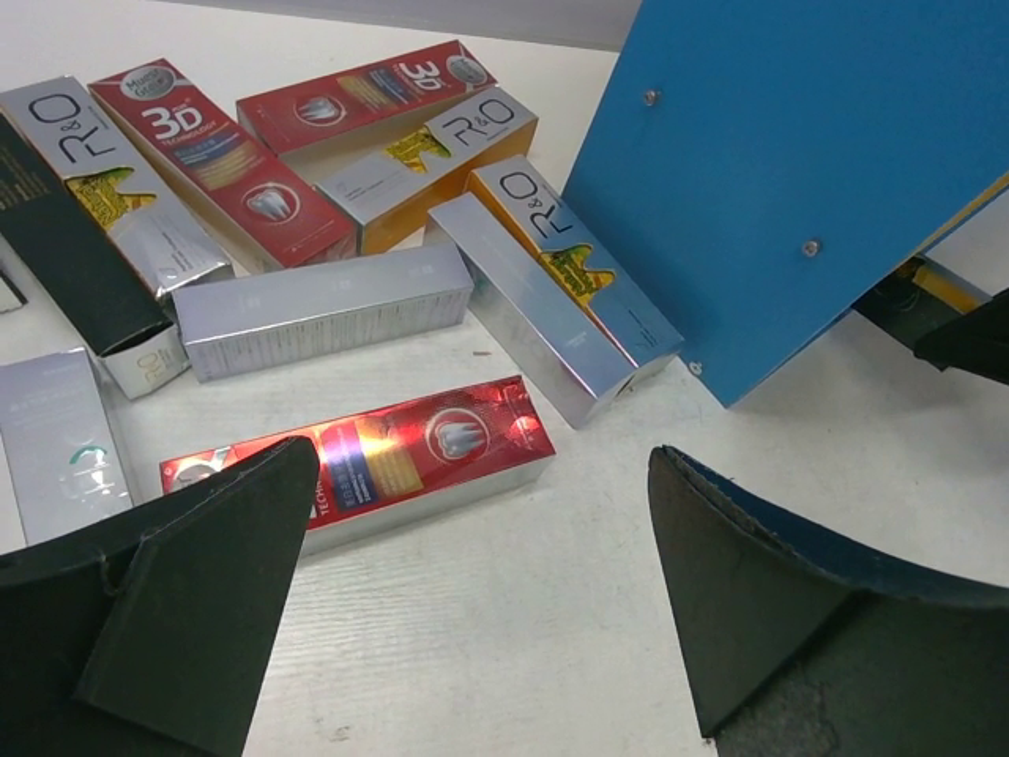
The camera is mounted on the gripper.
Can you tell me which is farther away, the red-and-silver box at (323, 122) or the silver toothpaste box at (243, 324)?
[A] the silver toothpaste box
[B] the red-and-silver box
B
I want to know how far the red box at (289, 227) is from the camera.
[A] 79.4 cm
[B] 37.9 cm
B
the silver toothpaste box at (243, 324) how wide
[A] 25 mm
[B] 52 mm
B
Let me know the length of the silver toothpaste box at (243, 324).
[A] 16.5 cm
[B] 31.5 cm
A
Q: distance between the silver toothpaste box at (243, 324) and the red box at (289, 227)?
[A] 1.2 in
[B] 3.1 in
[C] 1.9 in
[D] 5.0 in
B
